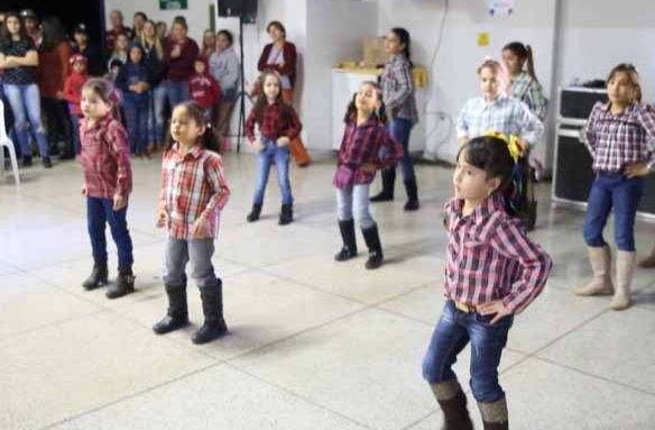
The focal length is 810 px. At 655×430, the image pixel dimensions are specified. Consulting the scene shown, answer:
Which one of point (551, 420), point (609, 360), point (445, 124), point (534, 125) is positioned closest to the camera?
point (551, 420)

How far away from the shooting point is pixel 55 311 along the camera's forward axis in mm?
4774

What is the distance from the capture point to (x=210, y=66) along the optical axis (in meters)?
10.7

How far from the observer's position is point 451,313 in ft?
9.47

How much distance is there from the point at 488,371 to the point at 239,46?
28.2 feet

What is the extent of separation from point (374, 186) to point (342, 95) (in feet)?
6.92

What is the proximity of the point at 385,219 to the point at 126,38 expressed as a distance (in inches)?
211

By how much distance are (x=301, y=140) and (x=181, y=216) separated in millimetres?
6156

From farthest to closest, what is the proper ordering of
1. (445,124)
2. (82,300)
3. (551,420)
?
(445,124)
(82,300)
(551,420)

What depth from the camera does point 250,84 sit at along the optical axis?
10686 mm

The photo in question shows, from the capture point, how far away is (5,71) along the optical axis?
9343 millimetres

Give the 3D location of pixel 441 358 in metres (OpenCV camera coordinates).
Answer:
(0.41, 0.52, 2.94)

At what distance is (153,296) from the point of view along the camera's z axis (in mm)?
5039

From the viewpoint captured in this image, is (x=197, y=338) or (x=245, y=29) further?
(x=245, y=29)

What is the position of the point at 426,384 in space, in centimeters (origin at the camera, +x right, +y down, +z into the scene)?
(46, 79, 376)

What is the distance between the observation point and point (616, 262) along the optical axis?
532cm

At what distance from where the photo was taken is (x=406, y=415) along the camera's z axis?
346 centimetres

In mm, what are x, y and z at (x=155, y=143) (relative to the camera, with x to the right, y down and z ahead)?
(-2355, -982, 11046)

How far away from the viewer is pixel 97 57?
36.9 feet

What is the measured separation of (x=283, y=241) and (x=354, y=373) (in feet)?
8.43

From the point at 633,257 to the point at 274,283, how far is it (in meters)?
2.23

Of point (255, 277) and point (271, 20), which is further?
point (271, 20)

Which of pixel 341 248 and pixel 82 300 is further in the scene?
pixel 341 248
